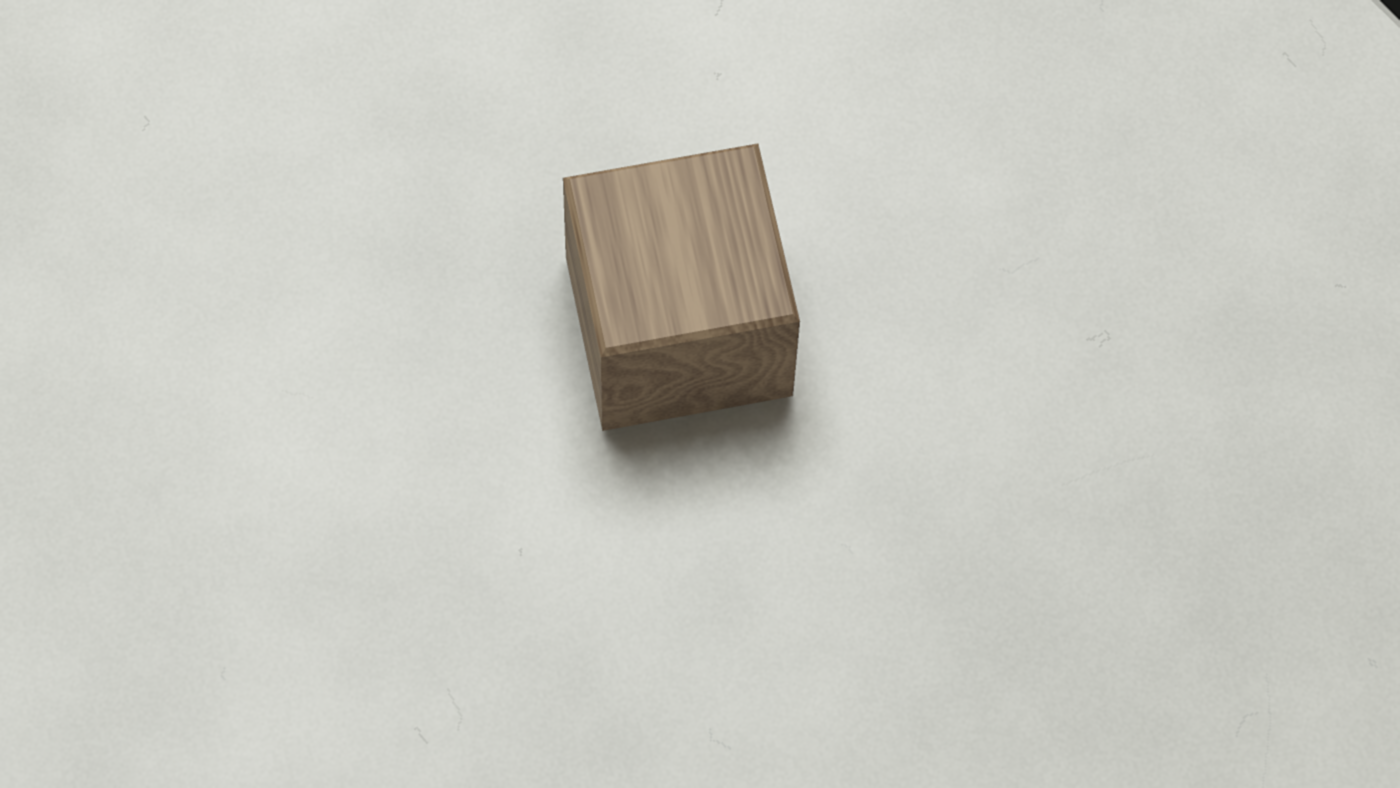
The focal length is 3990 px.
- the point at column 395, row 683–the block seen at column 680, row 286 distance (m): 0.072
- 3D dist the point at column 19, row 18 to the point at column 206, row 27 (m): 0.030
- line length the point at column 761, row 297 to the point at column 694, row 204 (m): 0.018
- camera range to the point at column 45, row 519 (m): 0.597
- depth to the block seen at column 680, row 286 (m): 0.581
